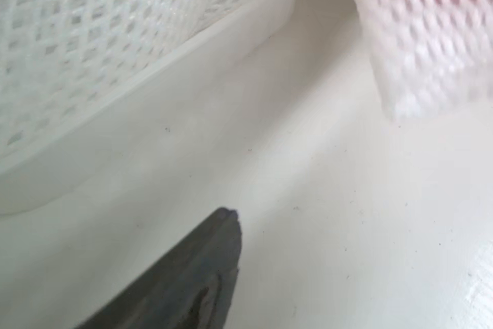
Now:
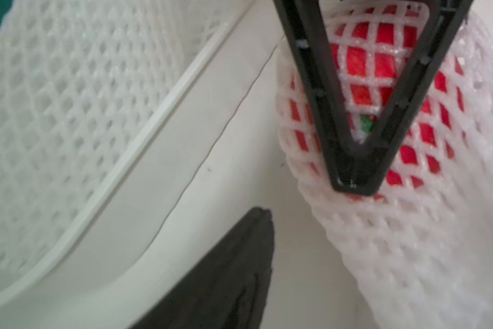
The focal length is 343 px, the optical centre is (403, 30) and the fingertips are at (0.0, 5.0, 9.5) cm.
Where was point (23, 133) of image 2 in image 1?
[42, 20]
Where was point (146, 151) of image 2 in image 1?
[141, 88]
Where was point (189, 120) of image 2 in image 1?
[182, 74]
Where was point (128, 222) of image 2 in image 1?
[82, 154]
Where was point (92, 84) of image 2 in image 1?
[130, 3]
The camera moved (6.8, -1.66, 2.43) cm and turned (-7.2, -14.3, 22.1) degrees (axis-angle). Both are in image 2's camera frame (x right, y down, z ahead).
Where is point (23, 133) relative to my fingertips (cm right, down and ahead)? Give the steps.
Match in image 1: (42, 20)
Lens distortion: small
Without the rotation = (42, 20) rotated by (7.2, 14.3, -22.1) degrees = (198, 80)
Shift in x = 198 - 23 = 175 px
Pixels from centre = 198 - 403 = -205 px
Depth = (focal length · move right - pixels from centre · move ahead) / shift = (343 · 6.8 - (-205) · 2.43) / 175 = (2332.4 - (-498.15)) / 175 = 2830.55 / 175 = 16.2 cm
Right of the camera ≈ -18.0 cm
Down from the camera ≈ 4.6 cm
From the fingertips = (right, down, depth) - fingertips = (-18.0, 4.6, 16.2) - (0.0, 5.0, 9.5) = (-18.0, -0.4, 6.7) cm
Between the fingers? no
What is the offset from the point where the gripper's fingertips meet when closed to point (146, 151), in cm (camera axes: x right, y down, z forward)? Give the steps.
Match in image 1: (141, 88)
Lens distortion: small
Without the rotation = (141, 88) rotated by (7.2, 14.3, -22.1) degrees = (285, 106)
Shift in x = 285 - 146 = 139 px
Pixels from centre = 285 - 403 = -118 px
Depth = (focal length · move right - pixels from centre · move ahead) / shift = (343 · 6.8 - (-118) · 2.43) / 139 = (2332.4 - (-286.74)) / 139 = 2619.14 / 139 = 18.8 cm
Right of the camera ≈ -14.1 cm
Down from the camera ≈ 6.2 cm
From the fingertips = (right, down, depth) - fingertips = (-14.1, 6.2, 18.8) - (0.0, 5.0, 9.5) = (-14.1, 1.2, 9.3) cm
Between the fingers? no
